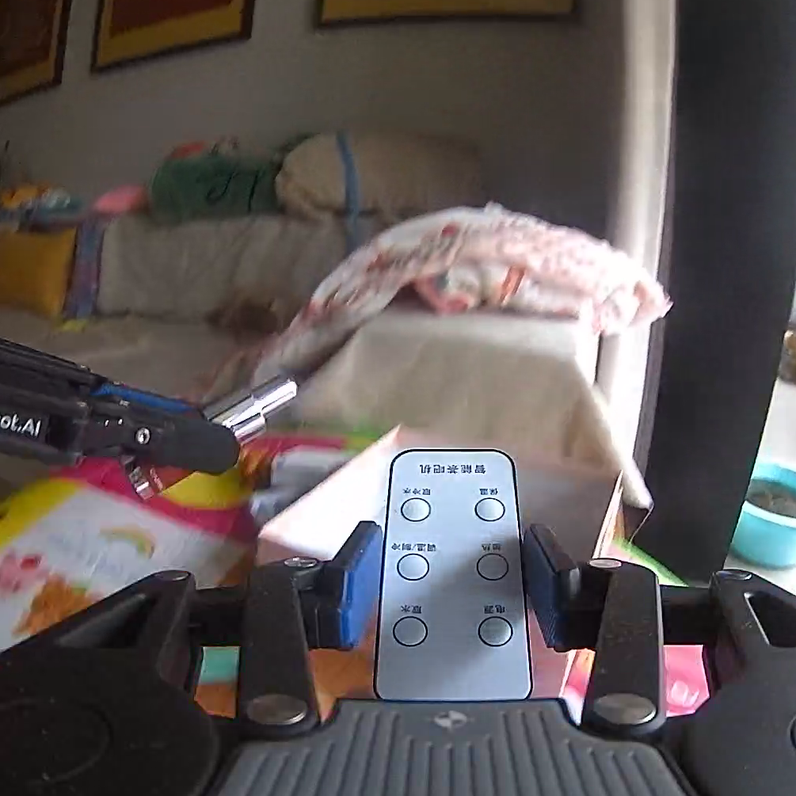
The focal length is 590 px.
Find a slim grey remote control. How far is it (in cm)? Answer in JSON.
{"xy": [452, 575], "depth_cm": 12.2}
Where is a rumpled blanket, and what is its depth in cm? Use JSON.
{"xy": [482, 273], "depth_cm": 62.8}
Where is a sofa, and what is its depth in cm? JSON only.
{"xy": [253, 273], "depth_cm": 132.2}
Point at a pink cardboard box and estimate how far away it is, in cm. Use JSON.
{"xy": [332, 508], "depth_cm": 42.0}
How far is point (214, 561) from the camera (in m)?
0.412
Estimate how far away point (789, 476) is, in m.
1.467
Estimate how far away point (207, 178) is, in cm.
127.0
